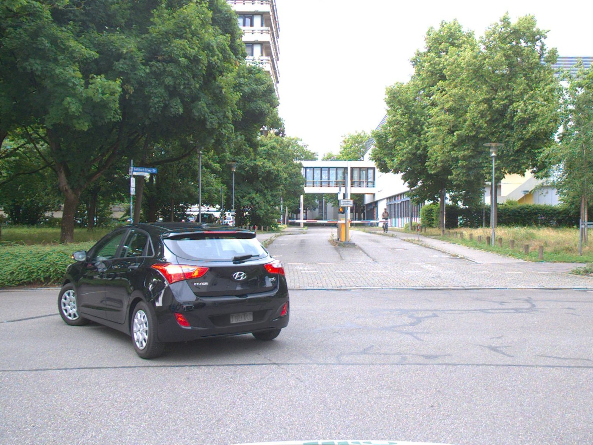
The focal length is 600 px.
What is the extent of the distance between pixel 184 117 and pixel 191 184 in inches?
864

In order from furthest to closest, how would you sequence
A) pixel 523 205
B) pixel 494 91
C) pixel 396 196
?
pixel 396 196
pixel 523 205
pixel 494 91

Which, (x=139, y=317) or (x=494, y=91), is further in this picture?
(x=494, y=91)

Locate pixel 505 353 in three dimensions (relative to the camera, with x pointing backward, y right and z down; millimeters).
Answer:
(-6850, 2417, 1451)

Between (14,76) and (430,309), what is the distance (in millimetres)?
18722

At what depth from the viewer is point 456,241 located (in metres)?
29.8

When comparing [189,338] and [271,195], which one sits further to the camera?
[271,195]

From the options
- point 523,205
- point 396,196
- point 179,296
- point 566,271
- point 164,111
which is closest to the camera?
point 179,296

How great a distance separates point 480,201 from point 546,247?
22.2m

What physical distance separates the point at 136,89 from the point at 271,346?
14376 mm

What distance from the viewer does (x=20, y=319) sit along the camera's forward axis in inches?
381

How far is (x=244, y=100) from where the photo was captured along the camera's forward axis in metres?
26.0

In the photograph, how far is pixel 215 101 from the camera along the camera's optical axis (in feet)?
69.5

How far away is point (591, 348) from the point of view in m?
7.24

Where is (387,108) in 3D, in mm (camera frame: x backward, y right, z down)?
(-43665, 6667, -7955)

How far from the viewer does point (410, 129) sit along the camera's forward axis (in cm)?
3977

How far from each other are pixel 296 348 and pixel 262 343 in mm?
391

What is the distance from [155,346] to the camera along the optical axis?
6.43m

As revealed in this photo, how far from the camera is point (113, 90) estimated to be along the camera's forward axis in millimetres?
17523

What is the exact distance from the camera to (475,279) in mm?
15501

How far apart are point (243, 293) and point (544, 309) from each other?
6.36 m

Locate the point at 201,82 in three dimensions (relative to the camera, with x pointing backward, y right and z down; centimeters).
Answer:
(-2033, -322, -451)

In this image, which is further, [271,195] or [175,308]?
[271,195]
